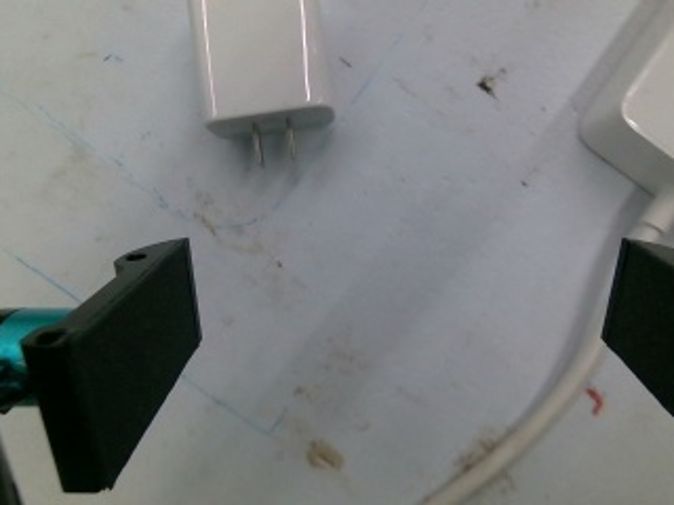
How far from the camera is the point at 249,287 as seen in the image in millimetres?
187

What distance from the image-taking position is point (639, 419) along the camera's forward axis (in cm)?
18.0

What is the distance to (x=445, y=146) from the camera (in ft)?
0.603

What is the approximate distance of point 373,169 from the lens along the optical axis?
18.5 centimetres

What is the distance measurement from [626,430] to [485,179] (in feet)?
0.388

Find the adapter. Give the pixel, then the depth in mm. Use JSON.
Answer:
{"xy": [260, 66], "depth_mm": 159}

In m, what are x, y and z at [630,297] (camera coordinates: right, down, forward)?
(0.063, 0.010, 0.094)

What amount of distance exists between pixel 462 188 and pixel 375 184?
3.5cm

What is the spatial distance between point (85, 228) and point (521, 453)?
19.8 cm

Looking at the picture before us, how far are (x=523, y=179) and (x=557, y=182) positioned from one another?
0.55 inches

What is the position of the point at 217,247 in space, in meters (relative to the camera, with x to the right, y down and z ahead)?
(-0.048, -0.002, 0.187)

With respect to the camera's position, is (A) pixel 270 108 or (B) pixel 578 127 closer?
(A) pixel 270 108

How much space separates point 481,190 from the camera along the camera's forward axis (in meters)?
0.183

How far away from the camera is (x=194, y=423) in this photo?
188mm

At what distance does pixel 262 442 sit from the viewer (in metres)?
0.186

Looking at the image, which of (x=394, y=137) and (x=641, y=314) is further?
(x=394, y=137)

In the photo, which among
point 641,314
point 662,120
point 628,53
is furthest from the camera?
point 628,53

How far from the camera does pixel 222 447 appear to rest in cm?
18.7
